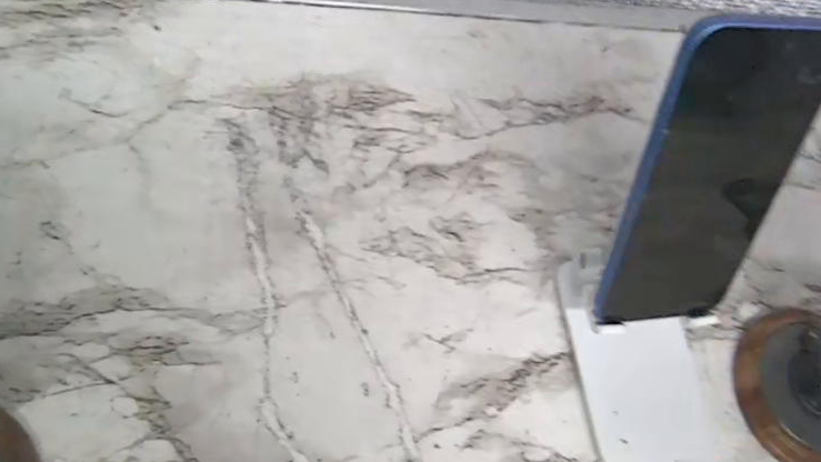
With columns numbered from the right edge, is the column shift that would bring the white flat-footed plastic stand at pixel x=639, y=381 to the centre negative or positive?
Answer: positive
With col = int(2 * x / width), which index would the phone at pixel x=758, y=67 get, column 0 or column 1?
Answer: column 1
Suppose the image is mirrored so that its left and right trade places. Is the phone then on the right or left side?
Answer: left
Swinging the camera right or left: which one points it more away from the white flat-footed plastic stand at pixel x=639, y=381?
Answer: left
